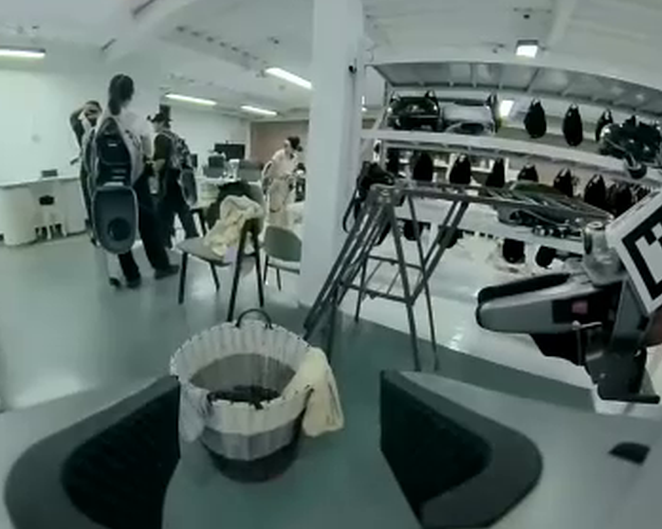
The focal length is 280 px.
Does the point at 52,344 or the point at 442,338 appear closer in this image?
the point at 52,344

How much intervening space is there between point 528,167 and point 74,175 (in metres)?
4.938

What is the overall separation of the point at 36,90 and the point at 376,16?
14.034 ft

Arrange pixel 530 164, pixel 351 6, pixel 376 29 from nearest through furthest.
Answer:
pixel 351 6, pixel 530 164, pixel 376 29

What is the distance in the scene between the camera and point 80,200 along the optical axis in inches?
109.08

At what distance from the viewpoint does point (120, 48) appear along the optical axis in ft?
8.171

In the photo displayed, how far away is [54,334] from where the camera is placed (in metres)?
1.153

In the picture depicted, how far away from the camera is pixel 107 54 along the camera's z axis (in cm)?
261.8

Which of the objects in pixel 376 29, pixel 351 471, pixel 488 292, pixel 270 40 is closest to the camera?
pixel 488 292

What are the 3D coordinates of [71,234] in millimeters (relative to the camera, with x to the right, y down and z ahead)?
(-3302, -320, 2764)

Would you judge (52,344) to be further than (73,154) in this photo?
No

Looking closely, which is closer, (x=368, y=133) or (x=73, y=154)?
(x=368, y=133)

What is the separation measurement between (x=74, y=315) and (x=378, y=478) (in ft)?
6.059

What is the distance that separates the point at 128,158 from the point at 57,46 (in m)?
3.133

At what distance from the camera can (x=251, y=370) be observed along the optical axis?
1021 mm

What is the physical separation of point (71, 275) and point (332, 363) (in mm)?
2193

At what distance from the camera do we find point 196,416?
2.035 ft

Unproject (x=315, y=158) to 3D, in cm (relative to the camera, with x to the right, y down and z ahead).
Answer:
(-8.0, -63.2, 163.5)

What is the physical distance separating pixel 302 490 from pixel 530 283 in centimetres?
91.7

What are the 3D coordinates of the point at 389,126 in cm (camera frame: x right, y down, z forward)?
(36.5, -80.4, 158.0)

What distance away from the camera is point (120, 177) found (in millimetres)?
1490

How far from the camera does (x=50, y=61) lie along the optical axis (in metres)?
2.054

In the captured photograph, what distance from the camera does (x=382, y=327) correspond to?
1802 mm
